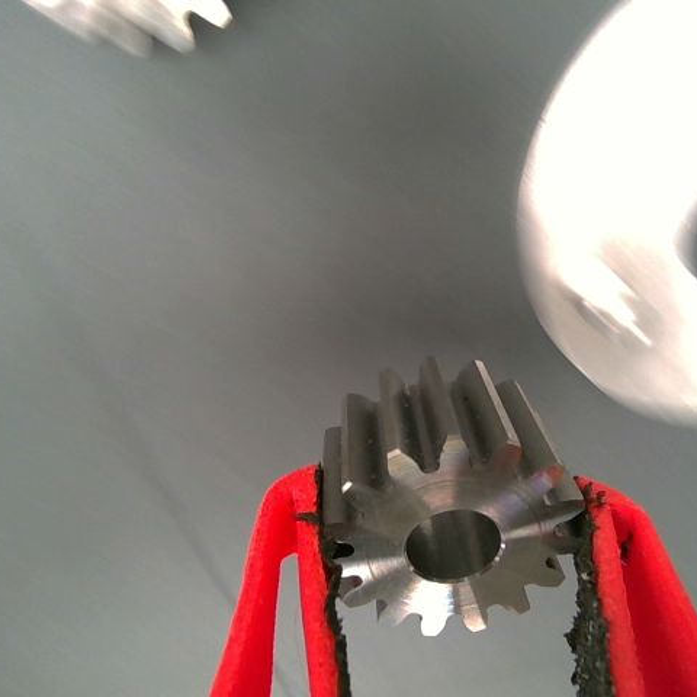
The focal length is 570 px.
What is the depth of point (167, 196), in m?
0.16
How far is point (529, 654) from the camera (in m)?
0.26
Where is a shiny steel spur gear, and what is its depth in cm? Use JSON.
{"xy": [450, 497], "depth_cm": 8.2}
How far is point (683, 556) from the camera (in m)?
0.24
